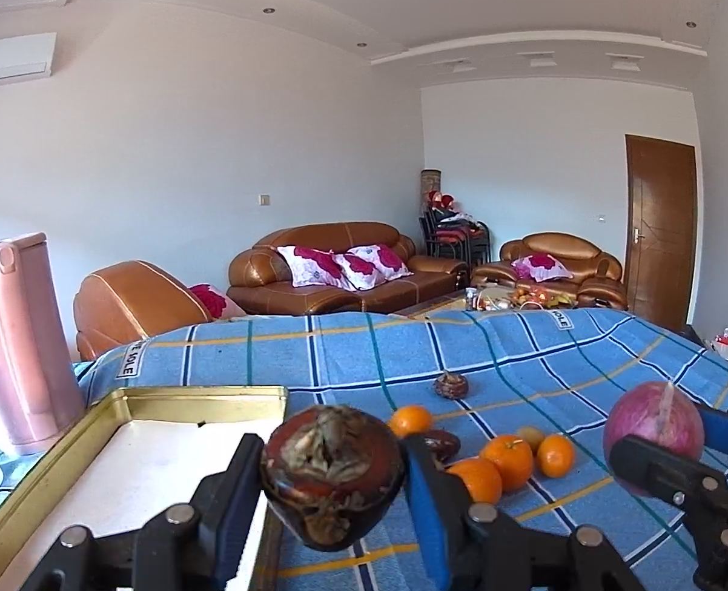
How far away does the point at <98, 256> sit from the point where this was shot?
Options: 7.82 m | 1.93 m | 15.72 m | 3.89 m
1.93 m
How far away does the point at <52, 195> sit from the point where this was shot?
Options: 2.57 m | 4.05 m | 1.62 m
1.62 m
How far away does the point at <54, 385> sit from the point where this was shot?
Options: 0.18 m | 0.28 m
0.28 m
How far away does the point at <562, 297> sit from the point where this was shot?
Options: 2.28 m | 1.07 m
2.28 m
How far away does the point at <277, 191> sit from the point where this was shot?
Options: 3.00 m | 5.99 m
3.00 m
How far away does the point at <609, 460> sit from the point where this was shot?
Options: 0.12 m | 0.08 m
0.12 m
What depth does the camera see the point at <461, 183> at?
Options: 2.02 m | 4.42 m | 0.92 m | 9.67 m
4.42 m
